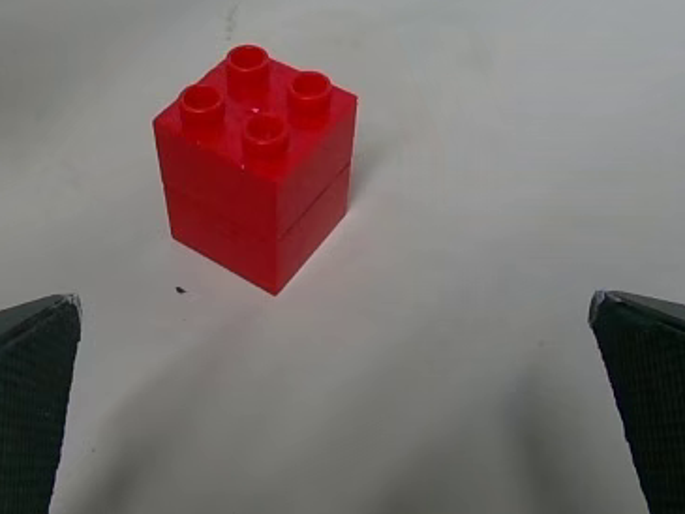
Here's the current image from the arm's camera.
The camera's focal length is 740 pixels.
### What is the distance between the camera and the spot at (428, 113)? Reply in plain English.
In camera coordinates, the spot at (428, 113) has a depth of 201 mm.

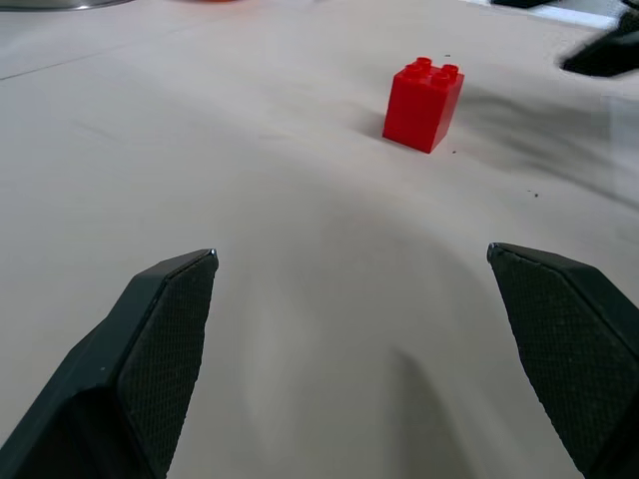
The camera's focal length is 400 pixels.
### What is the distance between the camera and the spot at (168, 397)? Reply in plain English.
In camera coordinates, the spot at (168, 397) has a depth of 70 mm.

